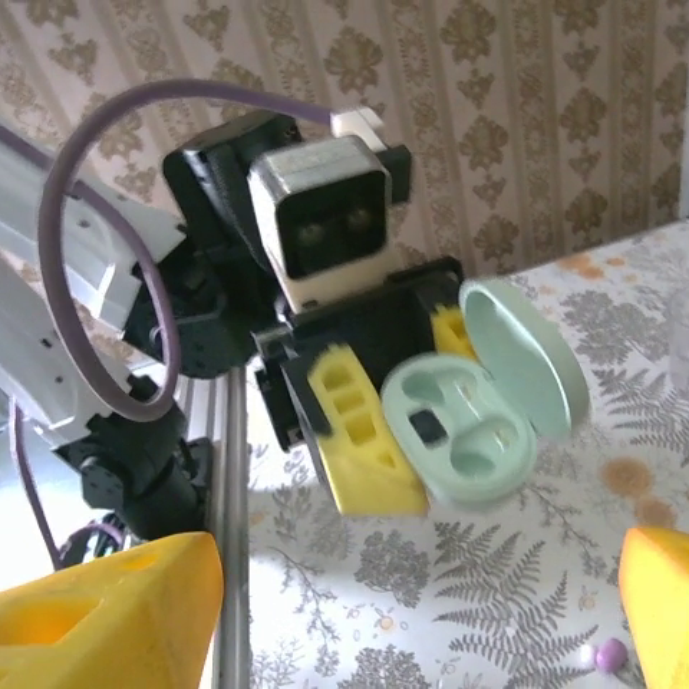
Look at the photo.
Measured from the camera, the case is 17.6cm away.
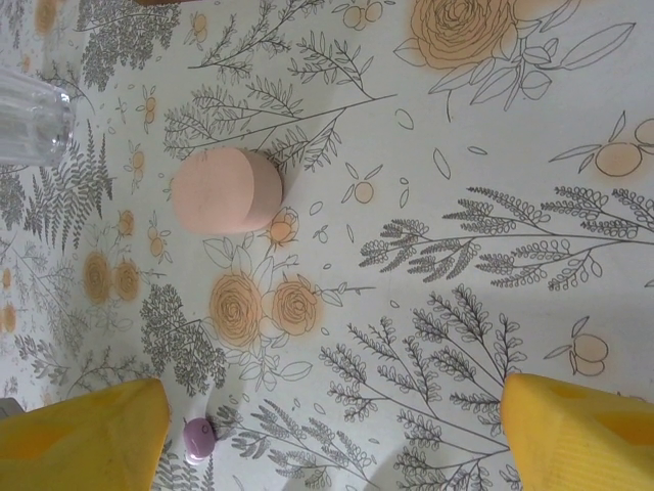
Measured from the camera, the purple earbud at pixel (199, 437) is 21.7cm away.
